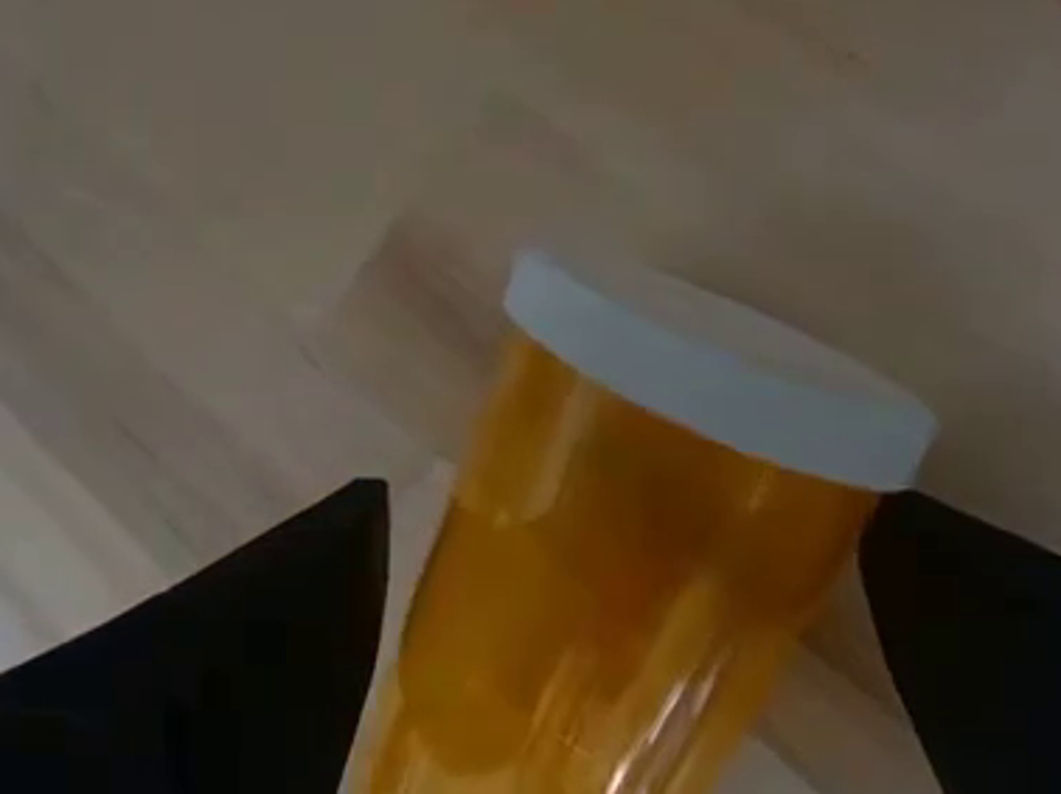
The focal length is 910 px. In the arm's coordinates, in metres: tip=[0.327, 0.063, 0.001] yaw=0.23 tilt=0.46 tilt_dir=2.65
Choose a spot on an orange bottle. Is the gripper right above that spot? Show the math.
Orange bottle: pixel (627, 593)
Where the gripper would land: (646, 528)
Offset right in the picture ≈ 0.005 m, after correcting for the viewing angle (in raw pixels, the point is left of the landing spot)
Offset up in the picture ≈ 0.000 m
Picture right, in the arm's axes = (cos(yaw), sin(yaw)) = (cos(0.23), sin(0.23)) = (0.974, 0.228)
Picture up, in the arm's axes = (-sin(yaw), cos(yaw)) = (-0.228, 0.974)
Move = offset right × picture right + offset up × picture up = 0.005 × (0.974, 0.228) + 0.000 × (-0.228, 0.974) = (0.005, 0.001) m
New position = tip + move = (0.327, 0.063) + (0.005, 0.001) = (0.332, 0.064) m
Distance to move = √(0.005² + 0.001²) = 0.005 m
Lined up (within 0.02 m)? 0.005 < 0.02, so yes
